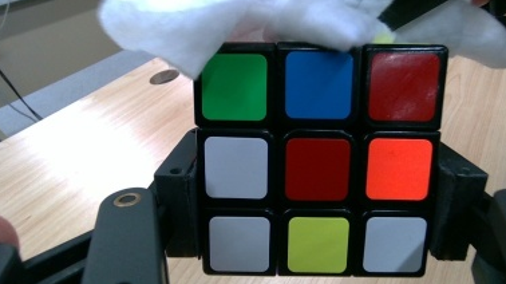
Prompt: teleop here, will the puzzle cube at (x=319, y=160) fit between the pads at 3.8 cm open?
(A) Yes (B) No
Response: (B) No

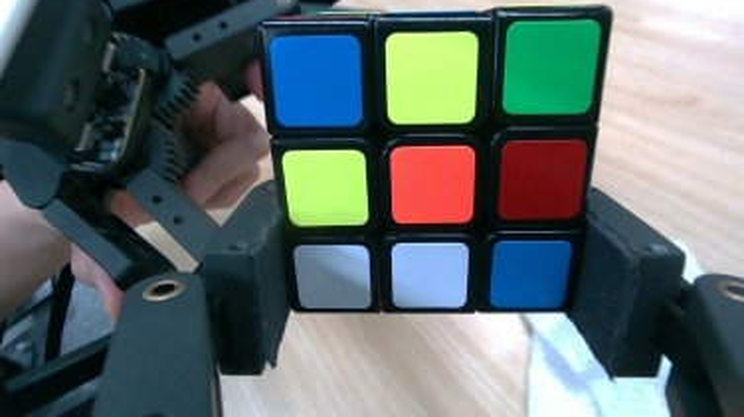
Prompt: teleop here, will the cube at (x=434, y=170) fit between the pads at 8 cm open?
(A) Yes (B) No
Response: (A) Yes

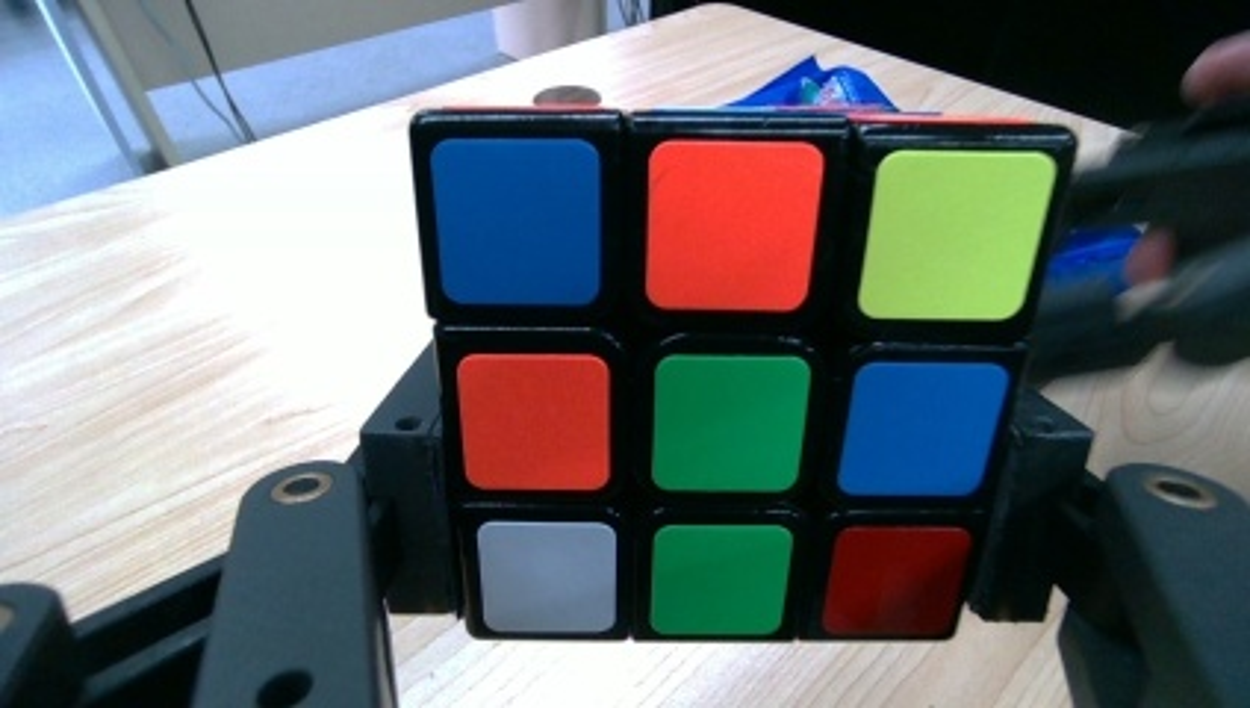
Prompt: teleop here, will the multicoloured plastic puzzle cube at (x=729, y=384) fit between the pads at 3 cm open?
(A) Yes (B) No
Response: (B) No

